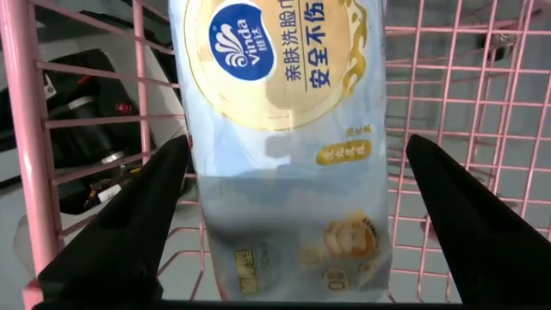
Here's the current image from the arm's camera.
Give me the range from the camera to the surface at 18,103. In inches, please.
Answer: I'd say 3.8 in.
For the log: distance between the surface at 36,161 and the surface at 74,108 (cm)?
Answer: The distance is about 67.6 cm.
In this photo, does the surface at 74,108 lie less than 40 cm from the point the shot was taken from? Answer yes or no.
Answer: No.
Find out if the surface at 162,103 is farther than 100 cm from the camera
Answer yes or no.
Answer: No.
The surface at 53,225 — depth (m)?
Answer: Looks like 0.106 m.
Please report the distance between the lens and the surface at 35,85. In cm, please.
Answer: About 10.0 cm.
